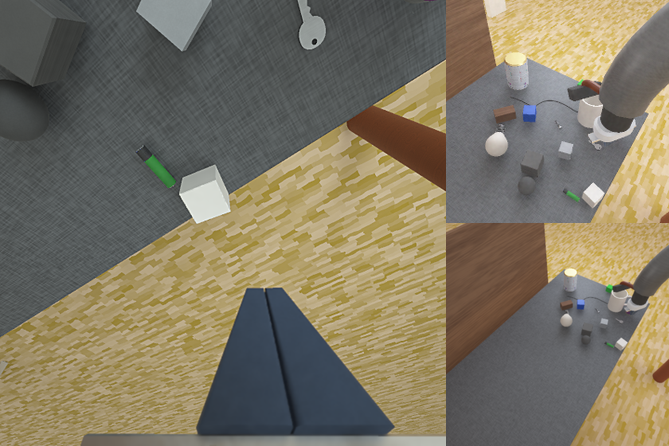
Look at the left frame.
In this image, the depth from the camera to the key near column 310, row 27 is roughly 183 millimeters.
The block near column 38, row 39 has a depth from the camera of 148 millimeters.
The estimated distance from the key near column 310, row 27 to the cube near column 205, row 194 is 146 millimeters.
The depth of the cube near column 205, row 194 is 223 millimeters.
